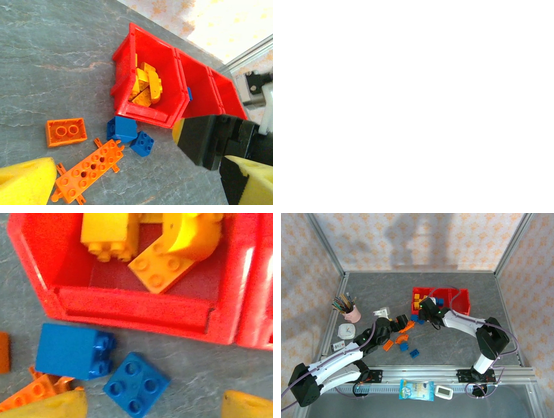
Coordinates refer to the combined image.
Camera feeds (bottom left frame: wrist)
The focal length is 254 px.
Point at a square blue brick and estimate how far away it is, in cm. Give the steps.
Location: (136, 386)
Opposite edges: (119, 406), (152, 365)
Apparent size = sqrt((152 - 119)^2 + (406 - 365)^2) = 53 px
True size ≈ 3.3 cm
Depth = focal length * true size / apparent size = 254 * 3.3 / 53 = 15.8 cm
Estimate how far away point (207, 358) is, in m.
0.17
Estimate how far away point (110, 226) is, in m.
0.17
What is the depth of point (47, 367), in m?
0.16
